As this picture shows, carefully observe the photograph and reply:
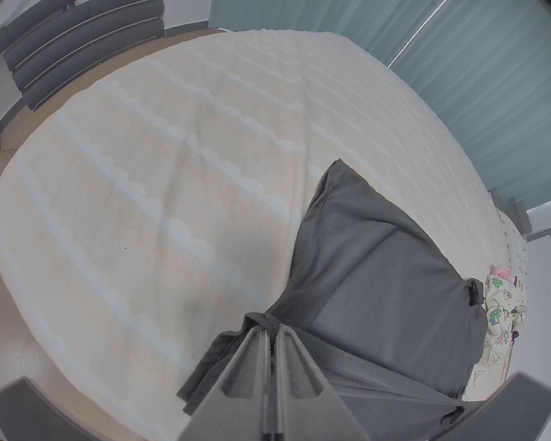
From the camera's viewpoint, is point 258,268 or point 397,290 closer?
point 258,268

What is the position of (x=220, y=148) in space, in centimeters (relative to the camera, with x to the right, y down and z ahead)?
(-5.9, -7.9, 18.2)

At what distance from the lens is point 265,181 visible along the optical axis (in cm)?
18.2

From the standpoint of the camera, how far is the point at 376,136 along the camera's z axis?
29.6cm

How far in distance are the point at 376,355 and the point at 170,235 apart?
23.8cm

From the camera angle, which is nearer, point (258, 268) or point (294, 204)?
point (258, 268)

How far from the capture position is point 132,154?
14.8cm

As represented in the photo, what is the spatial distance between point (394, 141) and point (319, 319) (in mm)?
374

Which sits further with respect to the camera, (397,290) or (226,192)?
(397,290)

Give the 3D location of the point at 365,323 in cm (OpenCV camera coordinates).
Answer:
(9.5, 10.5, 15.6)

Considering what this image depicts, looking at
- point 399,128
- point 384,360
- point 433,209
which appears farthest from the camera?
point 399,128

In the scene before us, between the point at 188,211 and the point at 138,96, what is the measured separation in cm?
19.3

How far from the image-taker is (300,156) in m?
0.208

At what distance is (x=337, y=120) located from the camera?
0.271m

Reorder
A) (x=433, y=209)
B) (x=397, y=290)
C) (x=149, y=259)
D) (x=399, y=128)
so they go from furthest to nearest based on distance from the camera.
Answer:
(x=399, y=128)
(x=433, y=209)
(x=397, y=290)
(x=149, y=259)

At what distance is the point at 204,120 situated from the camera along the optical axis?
19.1 centimetres

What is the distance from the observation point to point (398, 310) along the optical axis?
0.581 ft

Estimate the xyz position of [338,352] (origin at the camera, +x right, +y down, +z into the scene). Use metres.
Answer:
(0.053, 0.107, 0.119)

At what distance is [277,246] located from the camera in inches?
6.31

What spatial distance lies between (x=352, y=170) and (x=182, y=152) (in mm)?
190

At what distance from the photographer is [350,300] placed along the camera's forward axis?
0.160 meters

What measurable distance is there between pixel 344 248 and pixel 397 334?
5.22 inches

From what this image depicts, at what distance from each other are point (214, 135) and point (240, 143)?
3.1 cm
